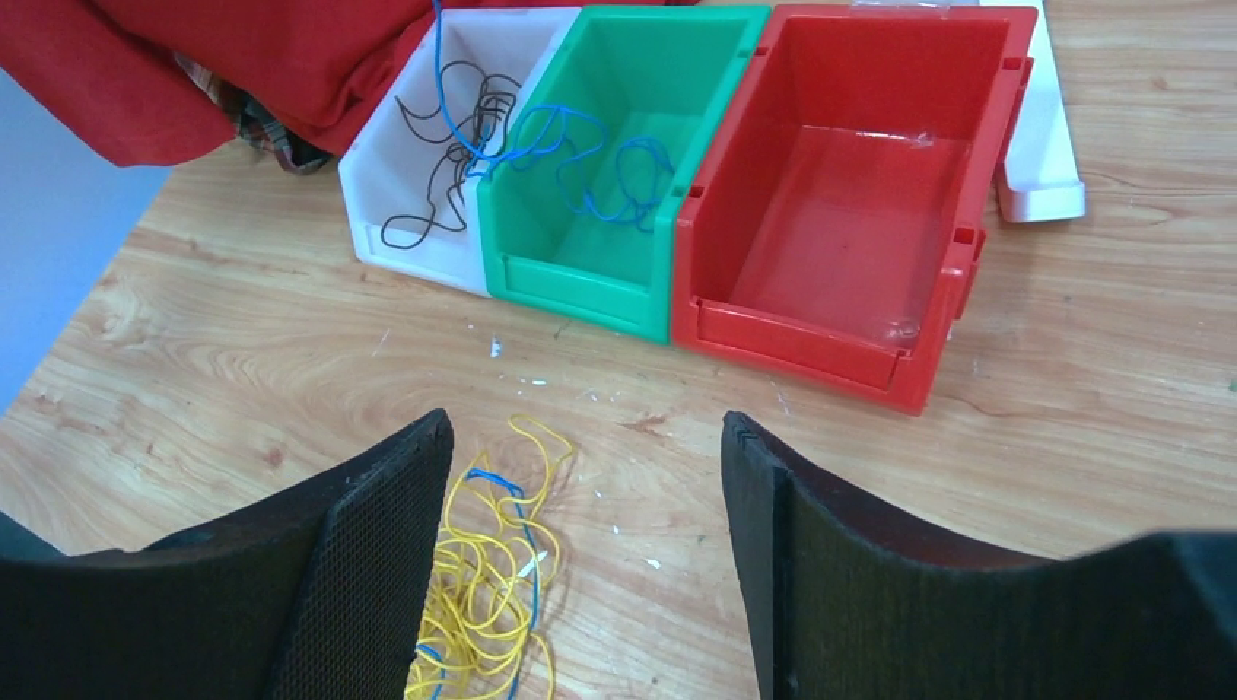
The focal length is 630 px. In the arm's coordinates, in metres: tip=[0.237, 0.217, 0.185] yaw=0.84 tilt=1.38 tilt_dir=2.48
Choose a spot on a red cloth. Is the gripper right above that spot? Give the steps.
Red cloth: at (311, 54)
Where the gripper would land: (728, 558)
Offset right in the image: about -0.246 m
Offset up in the image: about 0.339 m
Image right, in the arm's axes = (cos(yaw), sin(yaw)) = (cos(0.84), sin(0.84)) = (0.667, 0.745)
Image up, in the arm's axes = (-sin(yaw), cos(yaw)) = (-0.745, 0.667)
Move = offset right * image right + offset up * image up = -0.246 * (0.667, 0.745) + 0.339 * (-0.745, 0.667) = (-0.417, 0.043) m
New position = tip + move = (0.237, 0.217) + (-0.417, 0.043) = (-0.180, 0.260) m
Distance to move = sqrt((-0.417)^2 + 0.043^2) = 0.419 m
Lined up (within 0.02 m)? 0.419 >= 0.02, so no
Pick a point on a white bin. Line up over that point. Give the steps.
White bin: at (508, 40)
Where the gripper would land: (728, 558)
Offset right in the image: about -0.106 m
Offset up in the image: about 0.329 m
Image right, in the arm's axes = (cos(yaw), sin(yaw)) = (cos(0.84), sin(0.84)) = (0.667, 0.745)
Image up, in the arm's axes = (-sin(yaw), cos(yaw)) = (-0.745, 0.667)
Move = offset right * image right + offset up * image up = -0.106 * (0.667, 0.745) + 0.329 * (-0.745, 0.667) = (-0.316, 0.140) m
New position = tip + move = (0.237, 0.217) + (-0.316, 0.140) = (-0.079, 0.357) m
Distance to move = sqrt((-0.316)^2 + 0.140^2) = 0.346 m
Lined up before the move (within 0.02 m)? 0.346 >= 0.02, so no
